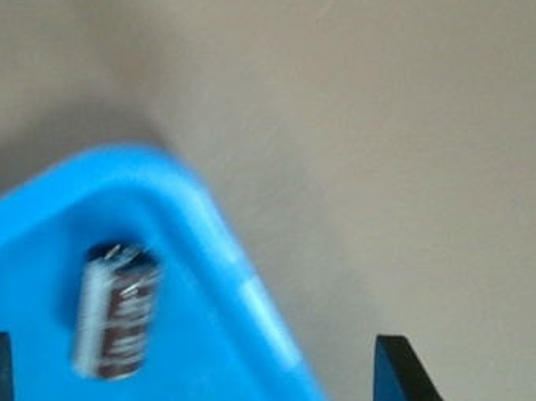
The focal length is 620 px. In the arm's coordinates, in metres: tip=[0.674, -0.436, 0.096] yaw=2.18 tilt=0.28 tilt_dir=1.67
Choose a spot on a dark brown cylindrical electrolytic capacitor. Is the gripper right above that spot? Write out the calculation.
Dark brown cylindrical electrolytic capacitor: at (122, 273)
Where the gripper would land: (154, 248)
Error right in the image ≈ -0.013 m
Error up in the image ≈ -0.003 m
Image right, in the arm's axes = (cos(yaw), sin(yaw)) = (cos(2.18), sin(2.18)) = (-0.572, 0.820)
Image up, in the arm's axes = (-sin(yaw), cos(yaw)) = (-0.820, -0.572)
Move = error right × image right + error up × image up = -0.013 × (-0.572, 0.820) + (-0.003) × (-0.820, -0.572) = (0.010, -0.009) m
Goal = tip + move = (0.674, -0.436) + (0.010, -0.009) = (0.684, -0.445) m
Length of the move = √(0.010² + (-0.009)²) = 0.013 m
Lined up (within 0.02 m)? 0.013 < 0.02, so yes
